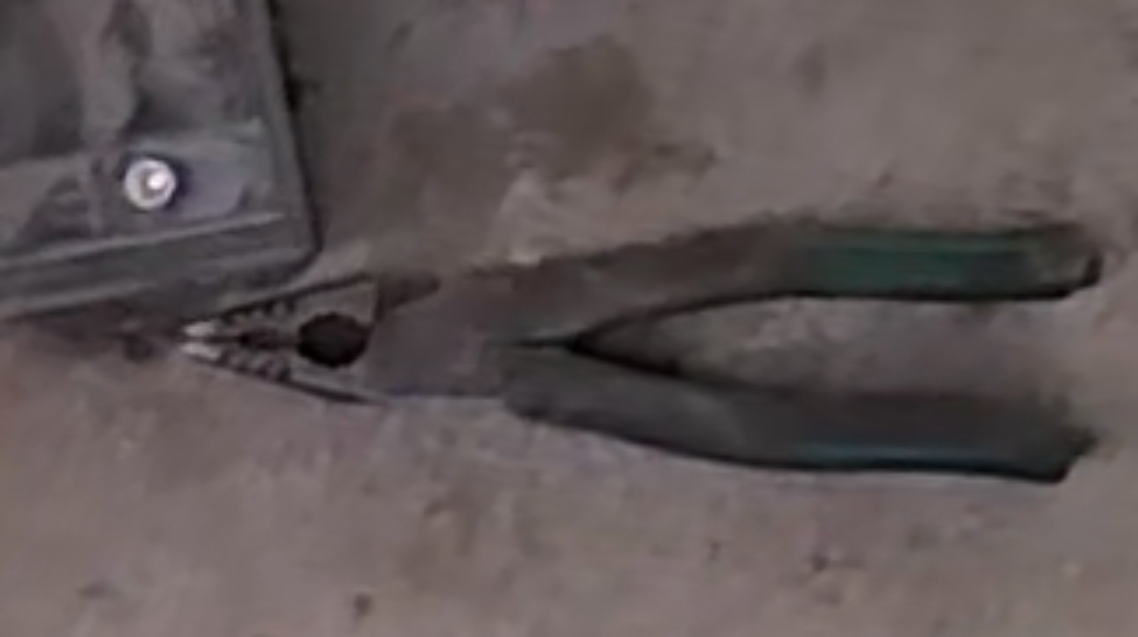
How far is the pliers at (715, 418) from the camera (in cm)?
49.4
